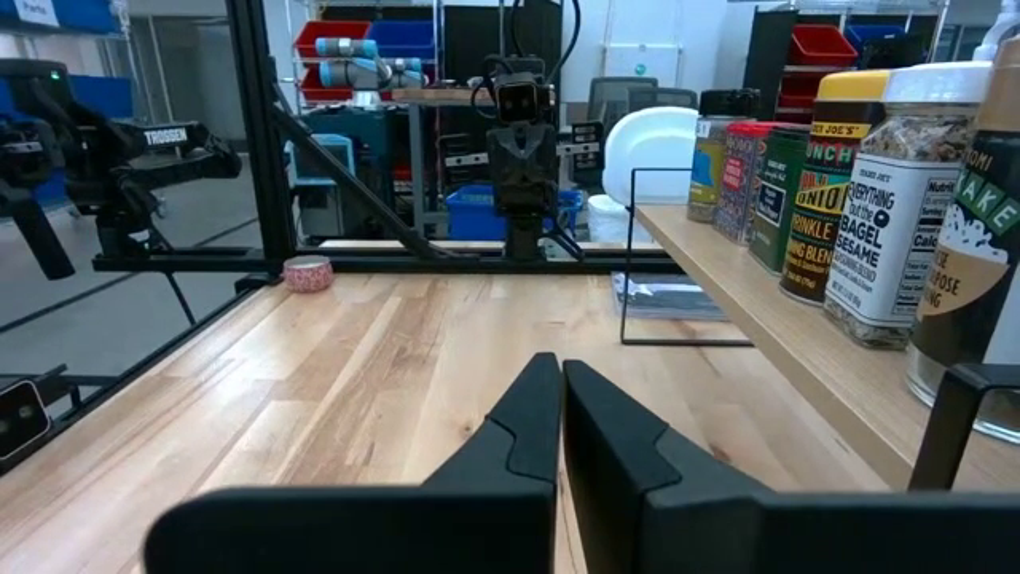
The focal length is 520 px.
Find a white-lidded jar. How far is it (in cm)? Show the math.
Position in the image: (909, 165)
Edge pixels: (854, 339), (939, 64)
Apparent size = √((939 − 854)² + (339 − 64)²) = 288 px
True size ≈ 10.6 cm
Distance = focal length × true size / apparent size = 520 × 10.6 / 288 = 19.1 cm
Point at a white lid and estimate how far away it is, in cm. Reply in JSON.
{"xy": [950, 82], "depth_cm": 17.6}
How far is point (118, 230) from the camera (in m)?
0.756
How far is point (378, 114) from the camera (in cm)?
253.4
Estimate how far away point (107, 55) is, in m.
3.415
